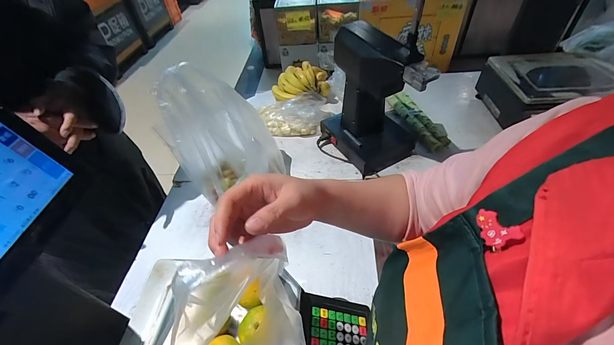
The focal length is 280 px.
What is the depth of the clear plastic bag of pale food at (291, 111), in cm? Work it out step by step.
Endpoints: (263, 119), (326, 99)
Physical size ≈ 24.8 cm
Size in pixels = sqrt((326 - 263)^2 + (119 - 99)^2) = 66 px
Depth = focal length * physical size / size in pixels = 280 * 24.8 / 66 = 105.2 cm
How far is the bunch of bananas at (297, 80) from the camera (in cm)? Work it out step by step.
Endpoints: (271, 90), (329, 84)
Physical size ≈ 22.6 cm
Size in pixels = sqrt((329 - 271)^2 + (90 - 84)^2) = 58 px
Depth = focal length * physical size / size in pixels = 280 * 22.6 / 58 = 109.1 cm
